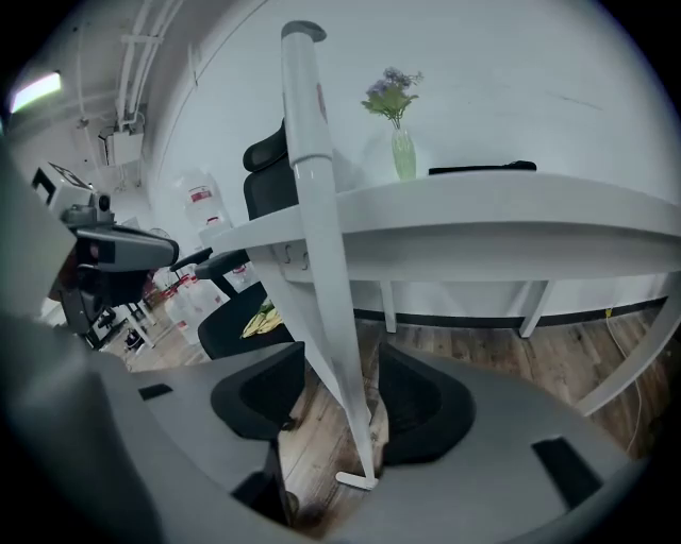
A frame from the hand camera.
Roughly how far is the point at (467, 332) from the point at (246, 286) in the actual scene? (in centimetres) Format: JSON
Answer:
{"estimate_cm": 141.4}
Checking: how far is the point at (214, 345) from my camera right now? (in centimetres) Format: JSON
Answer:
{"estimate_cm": 41.9}
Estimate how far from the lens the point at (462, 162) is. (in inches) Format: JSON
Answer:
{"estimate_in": 16.1}
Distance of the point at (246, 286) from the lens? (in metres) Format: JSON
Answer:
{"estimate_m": 1.052}
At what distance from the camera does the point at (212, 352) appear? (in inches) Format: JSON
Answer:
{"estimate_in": 15.9}
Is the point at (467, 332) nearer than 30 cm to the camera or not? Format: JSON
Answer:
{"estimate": false}
